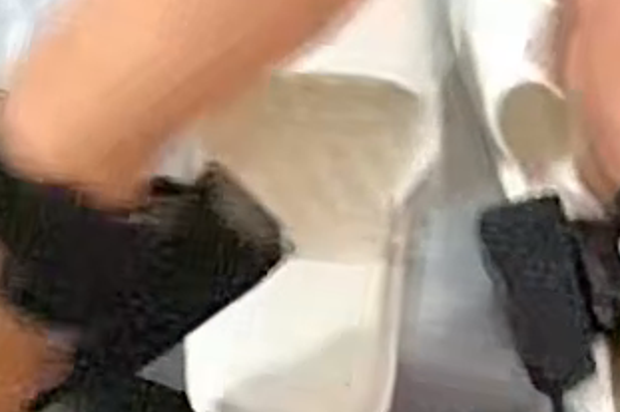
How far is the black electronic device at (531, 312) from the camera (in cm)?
42.9
